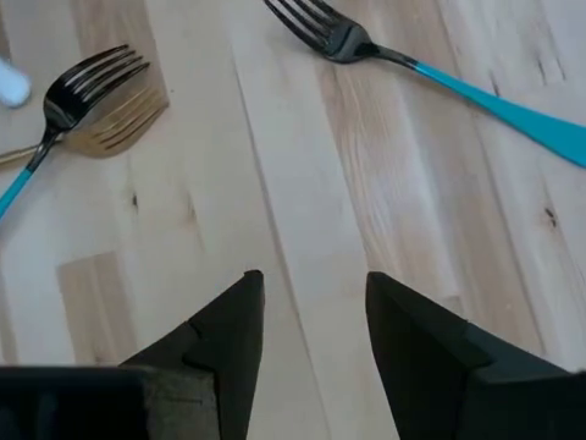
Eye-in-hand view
Carrying the gold fork at pixel <104, 139> to the blue-handled fork at pixel <331, 34> means a horizontal move to the right in the frame.
For the gold fork at pixel <104, 139> versus the blue-handled fork at pixel <331, 34> in the camera frame, the vertical direction is down.
